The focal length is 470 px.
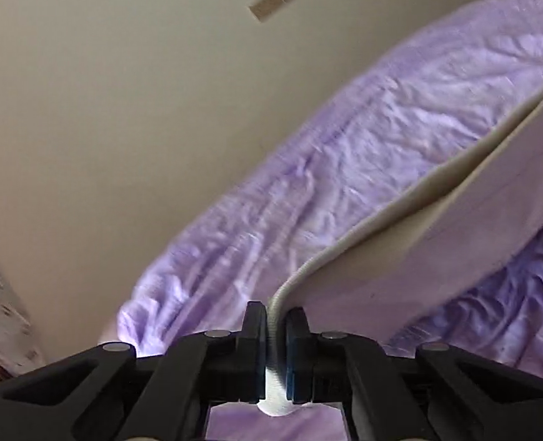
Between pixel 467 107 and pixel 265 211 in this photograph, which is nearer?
pixel 467 107

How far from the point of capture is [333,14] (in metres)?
2.109

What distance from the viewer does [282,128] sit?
2133mm

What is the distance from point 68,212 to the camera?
6.310 feet

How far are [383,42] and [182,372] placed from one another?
2365 mm

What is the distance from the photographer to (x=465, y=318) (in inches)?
19.00

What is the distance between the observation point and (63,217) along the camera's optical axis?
1.921m

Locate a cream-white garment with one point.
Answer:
(527, 186)

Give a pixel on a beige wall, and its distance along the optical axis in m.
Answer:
[152,5], 1.882 m

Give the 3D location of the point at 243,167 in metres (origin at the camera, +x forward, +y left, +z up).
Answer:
(2.110, 0.128, 0.242)

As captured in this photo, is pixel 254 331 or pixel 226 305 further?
pixel 226 305

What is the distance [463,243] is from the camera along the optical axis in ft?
0.502

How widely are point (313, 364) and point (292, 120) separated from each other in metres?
2.094

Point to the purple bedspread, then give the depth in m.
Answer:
(402, 135), 0.970 m

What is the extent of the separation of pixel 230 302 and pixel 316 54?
5.288 feet

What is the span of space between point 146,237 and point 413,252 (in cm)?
198.6

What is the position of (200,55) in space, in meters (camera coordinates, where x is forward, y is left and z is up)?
(1.990, 0.319, 0.740)

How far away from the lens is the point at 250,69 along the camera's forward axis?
205.9 centimetres

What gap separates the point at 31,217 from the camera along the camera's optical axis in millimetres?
1873

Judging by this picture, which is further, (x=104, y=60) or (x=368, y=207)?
(x=104, y=60)
